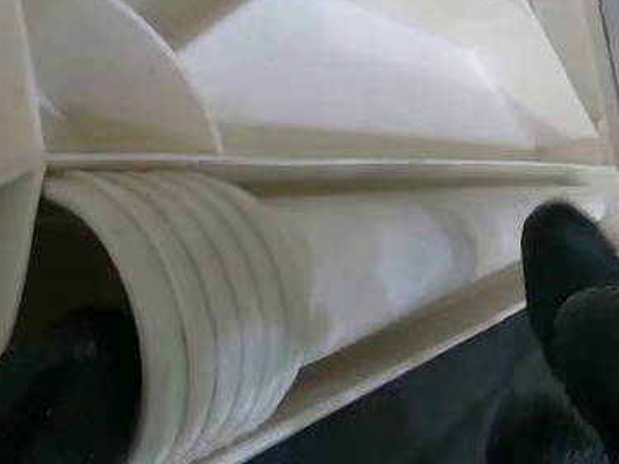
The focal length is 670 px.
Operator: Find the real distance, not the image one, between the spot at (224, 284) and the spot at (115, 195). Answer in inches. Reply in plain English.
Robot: The spot at (224, 284) and the spot at (115, 195) are 0.7 inches apart.
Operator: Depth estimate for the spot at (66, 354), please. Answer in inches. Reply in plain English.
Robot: Looking through the camera, the spot at (66, 354) is about 2.8 inches away.
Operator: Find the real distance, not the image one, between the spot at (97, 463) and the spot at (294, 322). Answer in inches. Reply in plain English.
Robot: The spot at (97, 463) and the spot at (294, 322) sit about 1.4 inches from each other.
